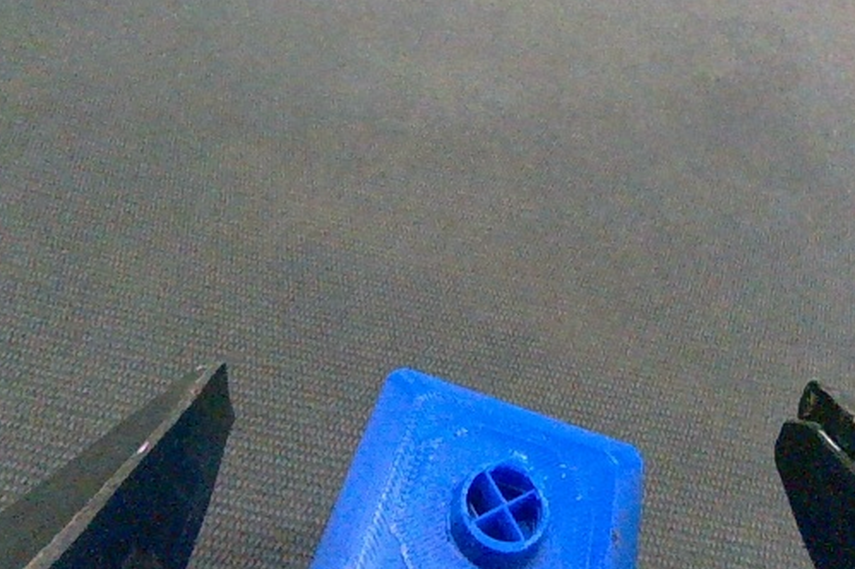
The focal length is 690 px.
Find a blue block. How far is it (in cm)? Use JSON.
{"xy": [484, 518], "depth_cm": 9.4}
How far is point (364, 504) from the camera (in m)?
0.097
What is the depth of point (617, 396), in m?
0.205
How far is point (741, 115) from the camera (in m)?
0.353
